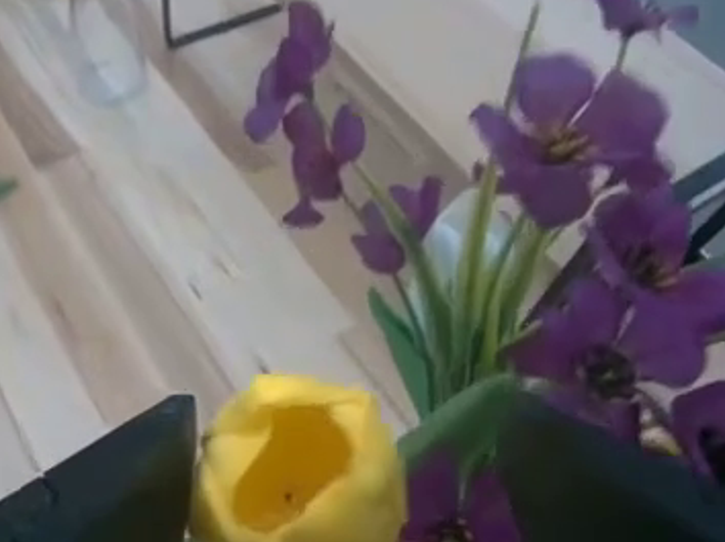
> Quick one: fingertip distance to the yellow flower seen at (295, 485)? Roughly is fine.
15 mm
